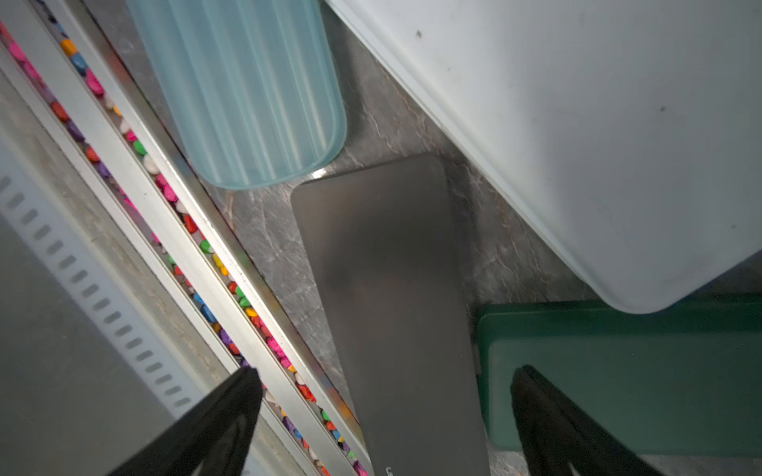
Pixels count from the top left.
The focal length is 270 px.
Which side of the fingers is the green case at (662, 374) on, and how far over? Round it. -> Right 12 cm
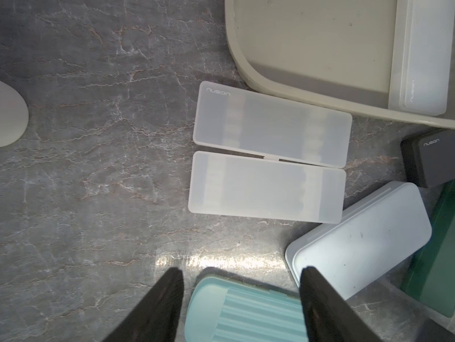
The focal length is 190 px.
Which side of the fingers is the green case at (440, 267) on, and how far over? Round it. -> Right 29 cm
